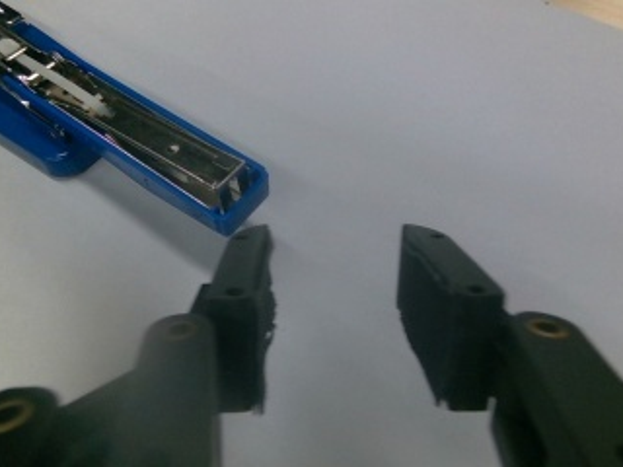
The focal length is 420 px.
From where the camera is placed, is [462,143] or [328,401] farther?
[462,143]

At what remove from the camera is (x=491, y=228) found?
0.539 feet

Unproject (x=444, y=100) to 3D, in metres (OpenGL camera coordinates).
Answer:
(0.061, 0.062, -0.197)

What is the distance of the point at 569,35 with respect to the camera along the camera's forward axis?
8.70 inches

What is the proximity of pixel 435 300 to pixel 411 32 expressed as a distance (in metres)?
0.186

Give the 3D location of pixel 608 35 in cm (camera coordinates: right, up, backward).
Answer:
(15.3, 10.2, -22.2)

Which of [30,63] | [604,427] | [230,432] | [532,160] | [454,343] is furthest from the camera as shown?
[532,160]

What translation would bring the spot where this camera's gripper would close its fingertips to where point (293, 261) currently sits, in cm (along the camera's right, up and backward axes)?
(-1.2, -0.4, -4.3)

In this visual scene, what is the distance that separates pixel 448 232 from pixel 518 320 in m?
0.096

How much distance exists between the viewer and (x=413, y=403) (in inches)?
5.24

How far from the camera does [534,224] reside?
16.5cm

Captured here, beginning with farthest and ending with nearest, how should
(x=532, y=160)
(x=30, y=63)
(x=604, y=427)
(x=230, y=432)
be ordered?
(x=532, y=160), (x=30, y=63), (x=230, y=432), (x=604, y=427)

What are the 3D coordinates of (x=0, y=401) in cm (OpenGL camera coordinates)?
(-4.3, -2.3, -5.6)

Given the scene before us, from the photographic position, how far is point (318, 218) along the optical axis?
16.5 cm

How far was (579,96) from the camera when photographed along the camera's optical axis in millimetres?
200

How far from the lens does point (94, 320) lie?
14.3 cm

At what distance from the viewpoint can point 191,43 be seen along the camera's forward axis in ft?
0.696

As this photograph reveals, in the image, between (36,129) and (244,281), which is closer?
(244,281)

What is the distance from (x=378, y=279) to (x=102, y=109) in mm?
116

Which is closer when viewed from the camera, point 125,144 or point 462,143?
point 125,144

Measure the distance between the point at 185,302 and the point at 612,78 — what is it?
0.723 ft

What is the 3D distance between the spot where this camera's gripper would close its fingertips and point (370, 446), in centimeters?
6.1

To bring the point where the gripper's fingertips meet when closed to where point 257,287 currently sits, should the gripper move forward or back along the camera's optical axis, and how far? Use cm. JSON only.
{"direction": "back", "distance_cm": 3.6}

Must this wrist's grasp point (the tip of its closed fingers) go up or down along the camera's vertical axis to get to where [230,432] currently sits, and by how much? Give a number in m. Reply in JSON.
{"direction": "down", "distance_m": 0.054}

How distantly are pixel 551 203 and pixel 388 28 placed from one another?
12.1cm

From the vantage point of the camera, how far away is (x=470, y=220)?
0.545ft
